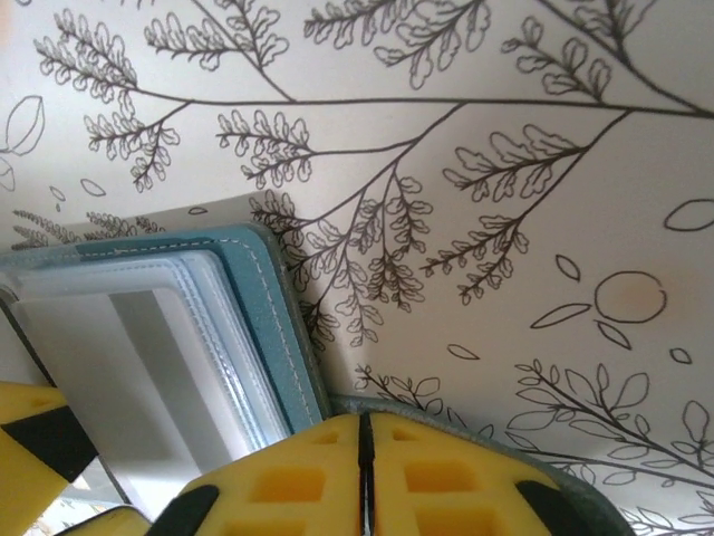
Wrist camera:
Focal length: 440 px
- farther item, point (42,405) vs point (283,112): point (42,405)
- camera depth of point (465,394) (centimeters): 8
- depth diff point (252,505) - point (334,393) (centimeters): -4
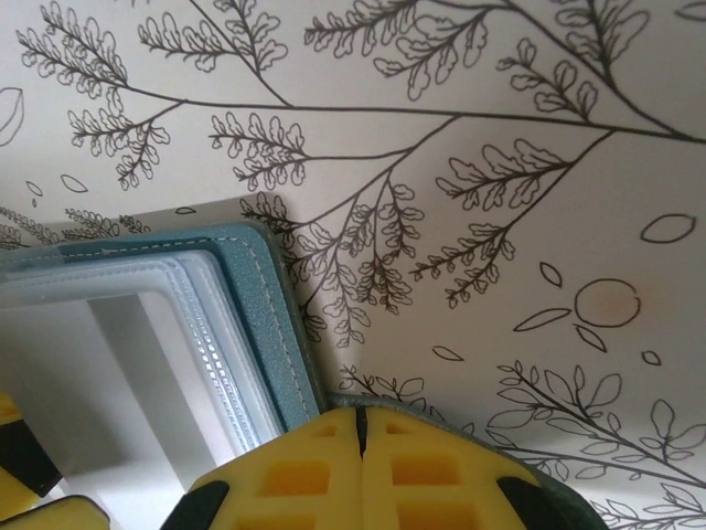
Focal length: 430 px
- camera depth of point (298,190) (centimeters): 8
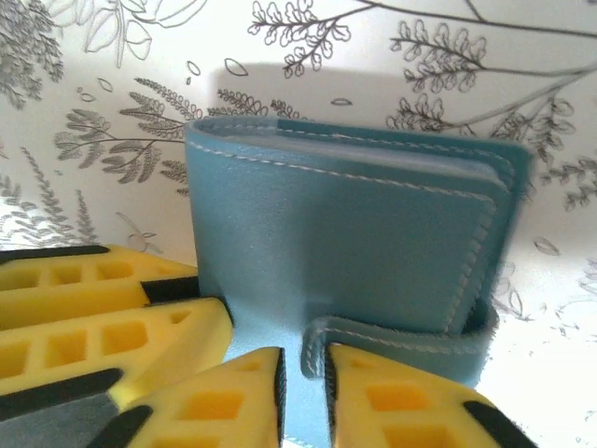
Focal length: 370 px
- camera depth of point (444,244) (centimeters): 7
